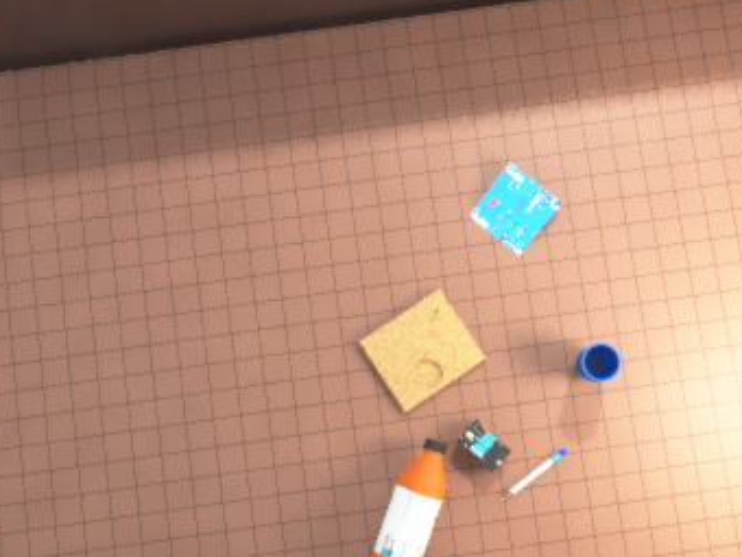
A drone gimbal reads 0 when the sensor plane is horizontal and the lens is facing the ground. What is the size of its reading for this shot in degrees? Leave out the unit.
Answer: 11
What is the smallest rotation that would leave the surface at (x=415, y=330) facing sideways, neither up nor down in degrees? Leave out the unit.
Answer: 90
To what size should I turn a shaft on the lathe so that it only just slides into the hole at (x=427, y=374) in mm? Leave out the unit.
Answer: 43
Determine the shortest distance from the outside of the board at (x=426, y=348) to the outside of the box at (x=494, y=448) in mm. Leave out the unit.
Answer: 62
